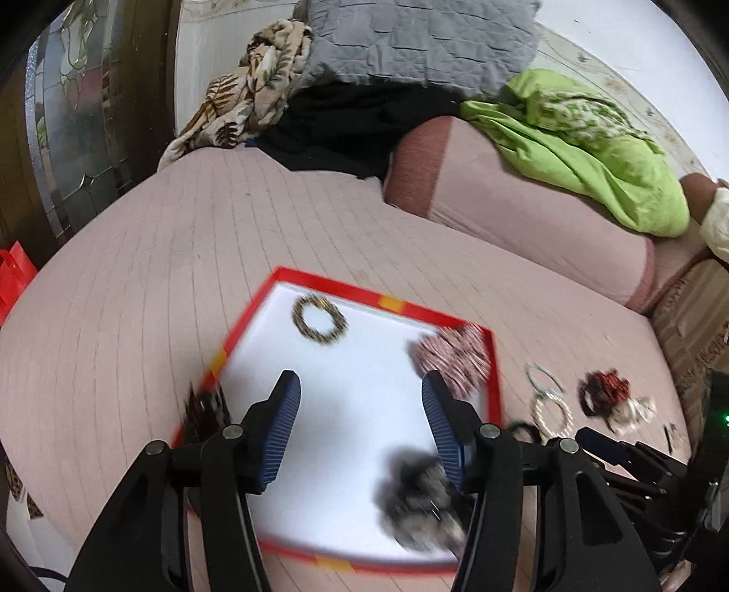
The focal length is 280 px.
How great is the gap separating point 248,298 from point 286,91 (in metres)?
0.55

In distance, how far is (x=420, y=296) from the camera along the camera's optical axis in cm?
36.4

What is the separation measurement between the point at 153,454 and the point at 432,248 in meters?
0.46

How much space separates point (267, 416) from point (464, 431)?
2.54 inches

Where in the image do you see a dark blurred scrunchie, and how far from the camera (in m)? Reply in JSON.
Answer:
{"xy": [418, 505], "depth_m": 0.157}

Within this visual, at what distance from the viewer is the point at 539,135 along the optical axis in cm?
41.5

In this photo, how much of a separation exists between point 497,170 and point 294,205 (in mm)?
402

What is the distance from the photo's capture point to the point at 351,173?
22.09 inches

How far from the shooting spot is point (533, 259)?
536 mm

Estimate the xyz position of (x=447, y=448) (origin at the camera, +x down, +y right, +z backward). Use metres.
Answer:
(0.045, 0.027, -0.077)

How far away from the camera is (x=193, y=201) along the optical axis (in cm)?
41.7

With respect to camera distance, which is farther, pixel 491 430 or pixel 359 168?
pixel 359 168

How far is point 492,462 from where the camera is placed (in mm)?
61

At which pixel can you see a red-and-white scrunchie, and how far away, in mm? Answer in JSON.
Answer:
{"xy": [454, 359], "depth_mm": 262}

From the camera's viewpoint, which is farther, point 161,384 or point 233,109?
point 233,109

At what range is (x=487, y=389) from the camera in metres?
0.27

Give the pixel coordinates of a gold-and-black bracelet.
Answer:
[318,319]

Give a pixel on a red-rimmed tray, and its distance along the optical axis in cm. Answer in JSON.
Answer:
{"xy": [291, 276], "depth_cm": 31.1}

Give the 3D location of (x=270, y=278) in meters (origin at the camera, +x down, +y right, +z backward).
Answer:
(-0.029, -0.100, -0.294)

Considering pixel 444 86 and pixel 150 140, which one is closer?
pixel 444 86

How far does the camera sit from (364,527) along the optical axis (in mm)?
165
